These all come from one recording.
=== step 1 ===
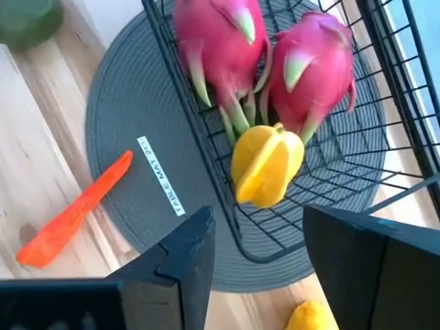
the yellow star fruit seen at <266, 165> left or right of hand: right
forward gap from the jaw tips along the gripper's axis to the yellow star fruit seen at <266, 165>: 17.4 centimetres
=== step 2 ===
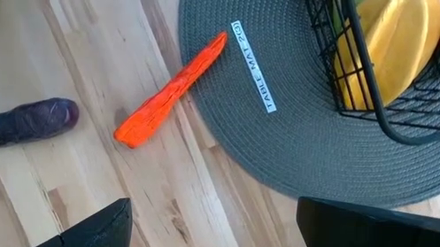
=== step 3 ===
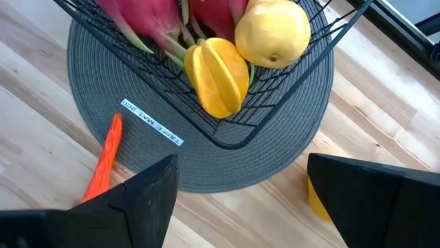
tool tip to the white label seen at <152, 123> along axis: 19.0 centimetres
